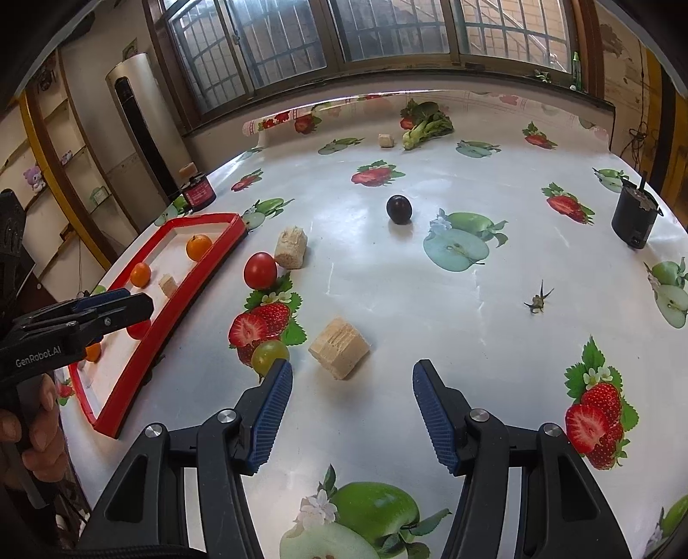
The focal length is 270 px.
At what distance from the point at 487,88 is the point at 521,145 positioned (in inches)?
31.80

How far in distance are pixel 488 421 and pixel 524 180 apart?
341 mm

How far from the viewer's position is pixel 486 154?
0.34m

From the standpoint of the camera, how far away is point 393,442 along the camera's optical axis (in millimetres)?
134

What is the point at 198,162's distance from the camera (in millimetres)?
1751

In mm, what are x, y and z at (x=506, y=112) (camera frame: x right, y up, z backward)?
(320, 378, -377)

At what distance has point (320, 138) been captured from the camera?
52.9 cm

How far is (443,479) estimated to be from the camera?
113 millimetres

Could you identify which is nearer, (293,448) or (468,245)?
(293,448)

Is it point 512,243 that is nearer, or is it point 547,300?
point 547,300

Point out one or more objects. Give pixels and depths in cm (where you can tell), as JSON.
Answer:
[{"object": "green grape", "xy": [270, 356]}, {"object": "dark plum", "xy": [399, 210], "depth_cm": 24.3}, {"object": "tilted pale block", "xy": [340, 348], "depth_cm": 15.9}, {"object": "leafy vegetable", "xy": [424, 123], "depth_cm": 40.0}]

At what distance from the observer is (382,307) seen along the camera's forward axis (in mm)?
197

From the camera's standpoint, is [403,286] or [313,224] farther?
[313,224]

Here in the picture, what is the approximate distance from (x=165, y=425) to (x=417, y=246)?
0.27 metres

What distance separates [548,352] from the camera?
5.55 inches

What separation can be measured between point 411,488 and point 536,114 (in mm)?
641

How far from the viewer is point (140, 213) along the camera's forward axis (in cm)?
158.3

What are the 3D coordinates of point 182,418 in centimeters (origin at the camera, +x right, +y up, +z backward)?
(-13.6, -9.8, -16.5)
